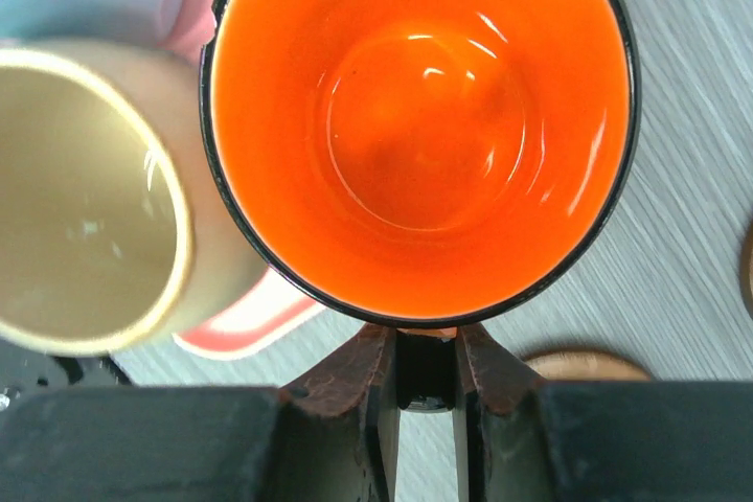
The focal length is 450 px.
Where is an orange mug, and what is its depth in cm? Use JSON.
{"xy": [420, 124], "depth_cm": 14.7}
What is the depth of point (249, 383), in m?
0.24
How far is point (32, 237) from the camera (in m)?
0.15
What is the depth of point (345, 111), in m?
0.14
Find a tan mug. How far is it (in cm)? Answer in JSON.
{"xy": [129, 258], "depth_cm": 15.7}
